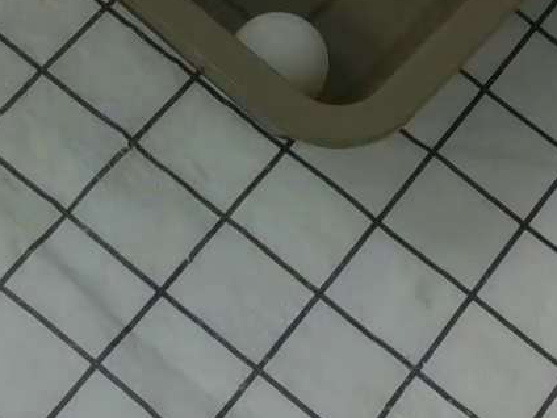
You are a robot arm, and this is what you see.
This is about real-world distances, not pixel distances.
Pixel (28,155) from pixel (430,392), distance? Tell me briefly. distance from pixel (28,155) to pixel (430,392) is roughly 18 centimeters
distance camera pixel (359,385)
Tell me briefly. Along the camera's viewing axis, pixel (359,385) is 46 centimeters out.
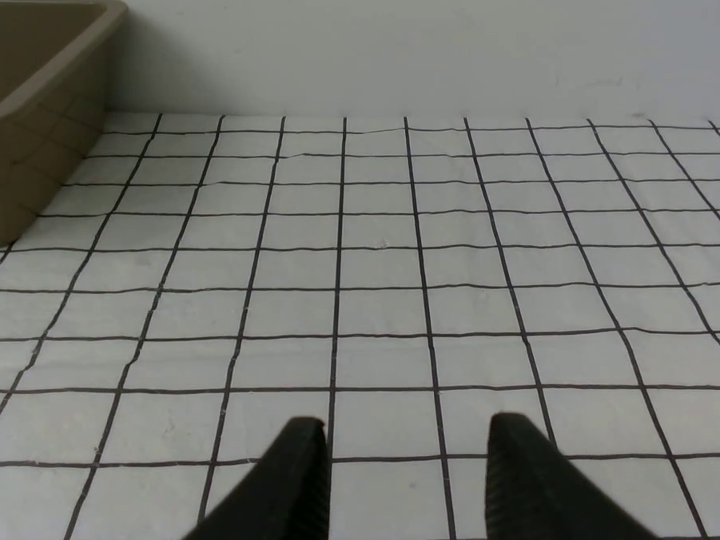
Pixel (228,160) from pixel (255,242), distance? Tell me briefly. distance from pixel (228,160) to pixel (255,242) is roughly 11 centimeters
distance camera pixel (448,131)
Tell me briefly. Along the camera's viewing axis, pixel (448,131) is 56 centimeters out.
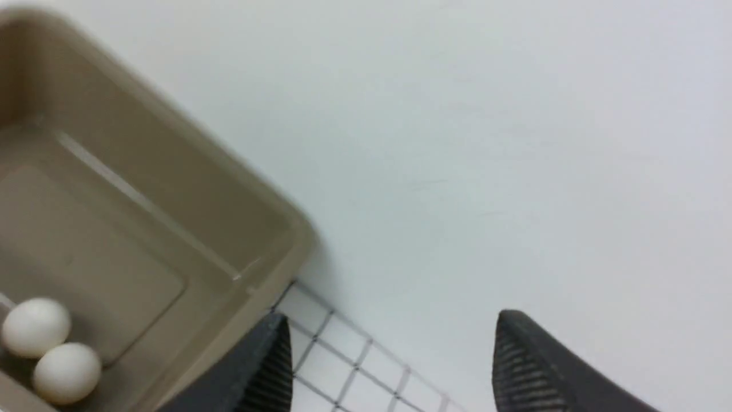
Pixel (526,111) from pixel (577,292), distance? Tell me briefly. distance from pixel (526,111) to pixel (577,292) is roughly 14 centimeters
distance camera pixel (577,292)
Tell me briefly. Along the camera's viewing axis, pixel (577,292) is 36 centimeters out.
